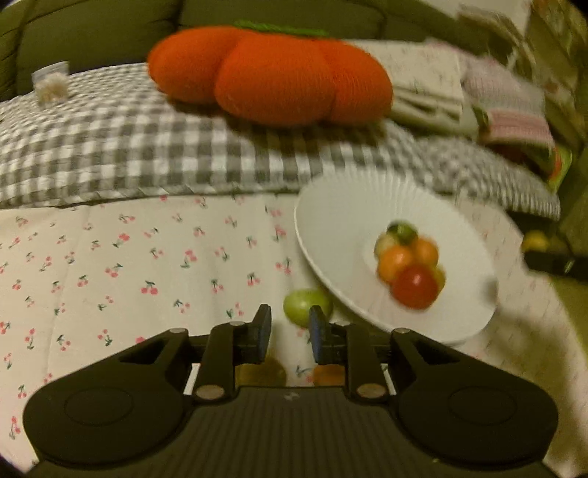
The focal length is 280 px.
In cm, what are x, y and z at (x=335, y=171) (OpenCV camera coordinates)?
(4.7, -8.0, 28.1)

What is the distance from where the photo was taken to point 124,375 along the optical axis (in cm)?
5.8

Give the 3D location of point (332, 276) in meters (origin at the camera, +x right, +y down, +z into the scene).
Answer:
(0.030, 0.020, 0.193)

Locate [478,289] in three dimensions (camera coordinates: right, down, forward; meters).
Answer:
(0.179, 0.040, 0.215)

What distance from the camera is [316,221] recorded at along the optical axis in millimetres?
236

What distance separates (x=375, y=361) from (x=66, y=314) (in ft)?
0.73

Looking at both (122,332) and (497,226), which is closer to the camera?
(122,332)

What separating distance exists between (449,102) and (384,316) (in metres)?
0.49

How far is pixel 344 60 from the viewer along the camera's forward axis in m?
0.27

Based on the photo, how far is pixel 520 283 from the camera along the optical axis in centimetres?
27.4

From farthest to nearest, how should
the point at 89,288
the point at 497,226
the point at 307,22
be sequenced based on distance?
1. the point at 307,22
2. the point at 497,226
3. the point at 89,288

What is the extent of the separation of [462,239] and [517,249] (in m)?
0.17

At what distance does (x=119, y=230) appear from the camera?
0.742ft

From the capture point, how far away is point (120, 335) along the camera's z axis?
16.4 centimetres

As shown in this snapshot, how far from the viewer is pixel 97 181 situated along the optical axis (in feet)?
0.75

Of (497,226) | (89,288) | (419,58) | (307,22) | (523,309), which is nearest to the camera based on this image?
(89,288)

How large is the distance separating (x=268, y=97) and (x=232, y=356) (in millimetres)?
242

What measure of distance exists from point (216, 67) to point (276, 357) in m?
0.27

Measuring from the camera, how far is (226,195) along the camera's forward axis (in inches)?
10.90

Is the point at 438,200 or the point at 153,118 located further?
the point at 438,200

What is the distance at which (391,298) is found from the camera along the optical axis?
210mm

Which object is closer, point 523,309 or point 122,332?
point 122,332

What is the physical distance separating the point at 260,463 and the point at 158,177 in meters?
0.27
